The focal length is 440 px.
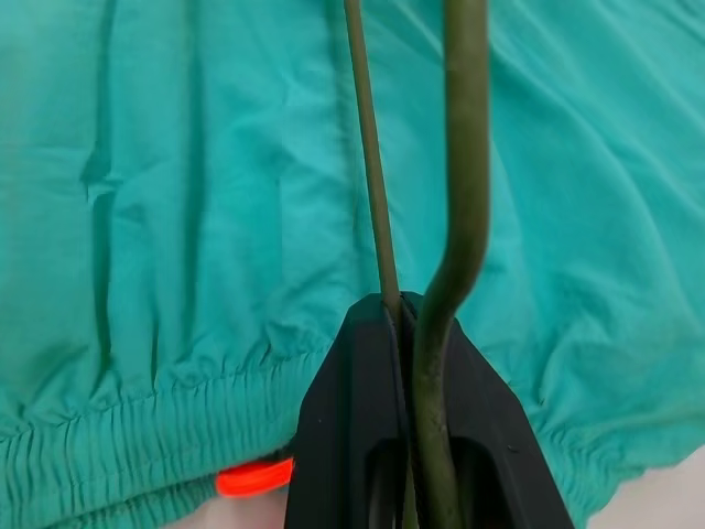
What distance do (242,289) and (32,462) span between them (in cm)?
6.6

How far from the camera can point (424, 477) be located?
2.43 inches

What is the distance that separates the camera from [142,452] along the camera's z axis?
112 millimetres

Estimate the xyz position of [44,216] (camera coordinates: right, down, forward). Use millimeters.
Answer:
(-86, -14, 122)

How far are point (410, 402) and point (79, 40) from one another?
15.6cm

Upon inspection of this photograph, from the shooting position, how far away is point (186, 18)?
152 millimetres

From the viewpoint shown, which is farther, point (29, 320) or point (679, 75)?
point (679, 75)

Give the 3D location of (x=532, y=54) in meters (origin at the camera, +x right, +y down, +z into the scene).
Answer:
(0.080, -0.092, 0.189)

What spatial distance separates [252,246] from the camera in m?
0.14

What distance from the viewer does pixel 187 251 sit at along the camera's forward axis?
5.13 inches

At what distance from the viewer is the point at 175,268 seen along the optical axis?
0.420ft

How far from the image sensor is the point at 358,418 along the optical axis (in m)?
0.06

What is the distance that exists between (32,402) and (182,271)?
49mm

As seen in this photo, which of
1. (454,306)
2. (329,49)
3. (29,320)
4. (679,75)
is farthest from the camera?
(679,75)

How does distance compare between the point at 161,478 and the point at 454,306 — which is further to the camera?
the point at 161,478

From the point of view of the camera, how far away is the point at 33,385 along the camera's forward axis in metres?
0.11

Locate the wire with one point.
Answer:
(465, 166)

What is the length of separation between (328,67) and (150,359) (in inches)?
4.50
